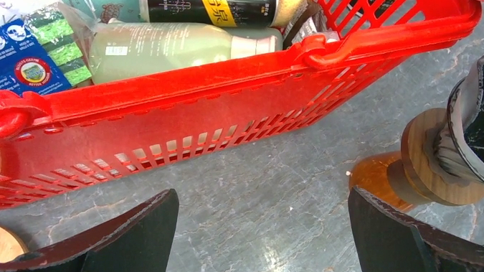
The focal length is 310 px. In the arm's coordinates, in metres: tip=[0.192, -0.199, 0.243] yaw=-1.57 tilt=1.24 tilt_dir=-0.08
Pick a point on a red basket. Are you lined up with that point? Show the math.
Red basket: at (48, 145)
Spot straight below the gripper: (217, 241)
Gap right in the image ≈ -0.124 m
Gap up in the image ≈ 0.041 m
Image right, in the arm's axes = (cos(yaw), sin(yaw)) = (cos(-1.57), sin(-1.57)) = (0.001, -1.000)
Image up, in the arm's axes = (-sin(yaw), cos(yaw)) = (1.000, 0.001)
Move = gap right × image right + gap up × image up = -0.124 × (0.001, -1.000) + 0.041 × (1.000, 0.001) = (0.041, 0.124) m
New position = tip + move = (0.192, -0.199) + (0.041, 0.124) = (0.233, -0.075) m
Length of the move = √(0.041² + 0.124²) = 0.131 m
Lined up (within 0.02 m)? 0.131 ≥ 0.02, so no
